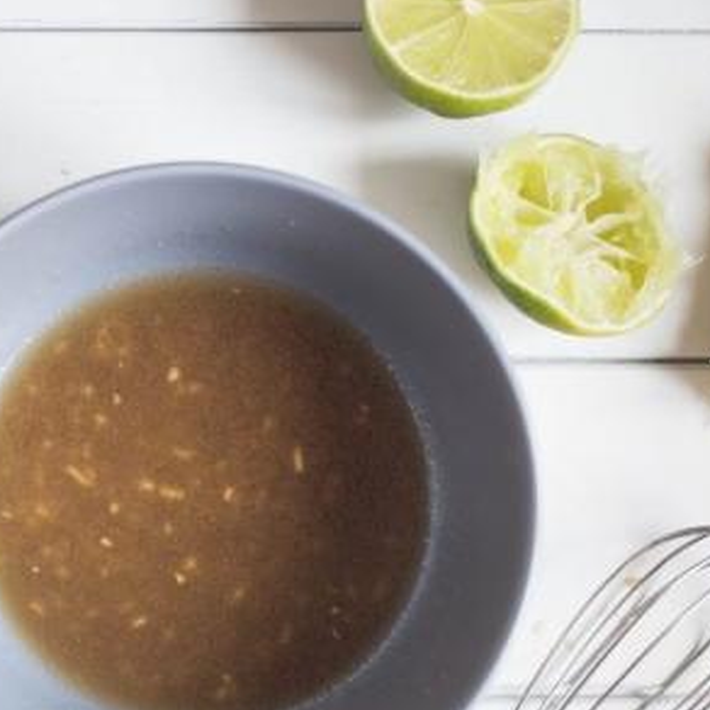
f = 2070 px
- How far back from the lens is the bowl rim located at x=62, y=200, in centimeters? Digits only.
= 44.8
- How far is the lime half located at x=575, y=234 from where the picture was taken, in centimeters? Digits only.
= 48.4
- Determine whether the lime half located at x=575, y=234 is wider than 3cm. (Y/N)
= Y
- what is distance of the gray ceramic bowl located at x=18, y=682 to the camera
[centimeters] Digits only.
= 48.2
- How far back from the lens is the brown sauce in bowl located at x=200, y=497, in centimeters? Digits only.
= 48.7
